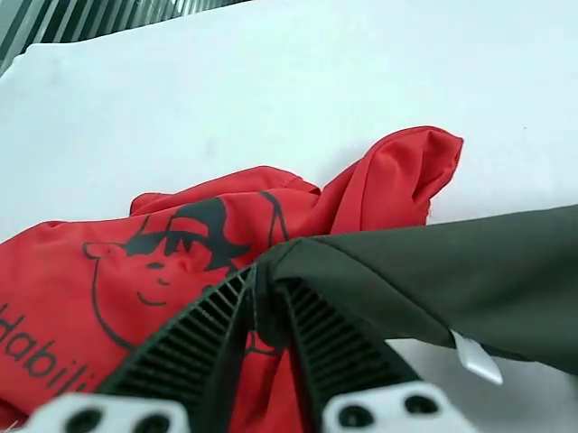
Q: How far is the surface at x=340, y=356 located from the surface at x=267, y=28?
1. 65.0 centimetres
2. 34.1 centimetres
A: 2
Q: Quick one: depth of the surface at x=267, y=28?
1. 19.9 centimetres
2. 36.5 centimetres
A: 2
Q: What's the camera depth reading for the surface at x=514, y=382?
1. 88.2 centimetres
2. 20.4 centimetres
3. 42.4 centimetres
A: 2
